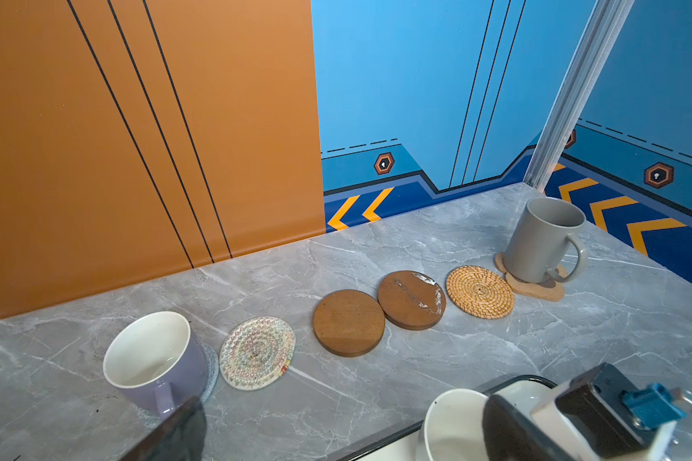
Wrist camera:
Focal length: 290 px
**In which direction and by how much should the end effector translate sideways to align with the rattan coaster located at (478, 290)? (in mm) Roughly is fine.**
right 229 mm

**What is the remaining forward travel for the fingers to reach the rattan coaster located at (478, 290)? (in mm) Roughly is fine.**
336 mm

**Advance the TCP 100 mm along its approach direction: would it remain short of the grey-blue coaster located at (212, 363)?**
yes

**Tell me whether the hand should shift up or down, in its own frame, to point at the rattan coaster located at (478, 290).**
down

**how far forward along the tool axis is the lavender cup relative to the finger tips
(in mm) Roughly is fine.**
214 mm

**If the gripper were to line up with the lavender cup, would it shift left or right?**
left

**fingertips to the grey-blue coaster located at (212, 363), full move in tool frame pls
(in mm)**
left 179 mm; down 218 mm; forward 226 mm

